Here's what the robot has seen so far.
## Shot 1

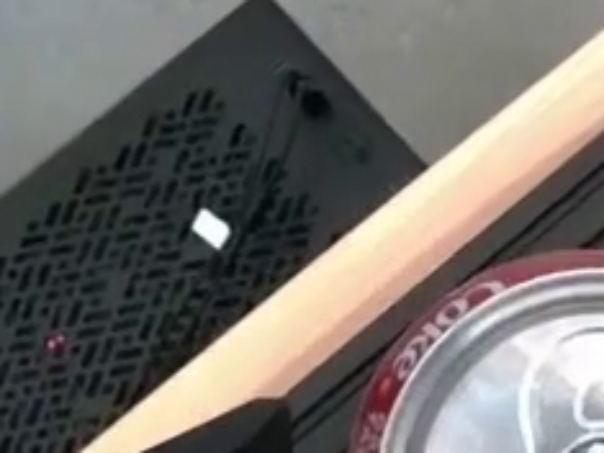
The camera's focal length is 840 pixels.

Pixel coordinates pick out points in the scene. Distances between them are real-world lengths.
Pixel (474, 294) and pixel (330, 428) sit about 11.6 cm from each other.
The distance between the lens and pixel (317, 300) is 22.1 cm.
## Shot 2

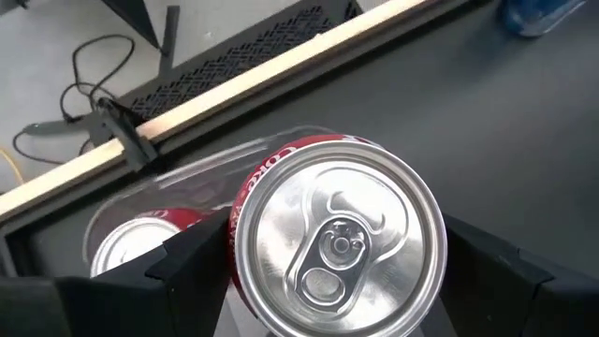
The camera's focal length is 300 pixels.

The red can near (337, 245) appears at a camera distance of 8.1 cm.
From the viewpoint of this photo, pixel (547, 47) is 28.7 cm away.
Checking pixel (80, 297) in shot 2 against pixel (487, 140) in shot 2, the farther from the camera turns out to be pixel (487, 140) in shot 2.
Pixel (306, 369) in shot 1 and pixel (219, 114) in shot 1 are 36.6 cm apart.
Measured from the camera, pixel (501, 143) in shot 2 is 27.7 cm away.
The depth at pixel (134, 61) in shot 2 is 124.3 cm.
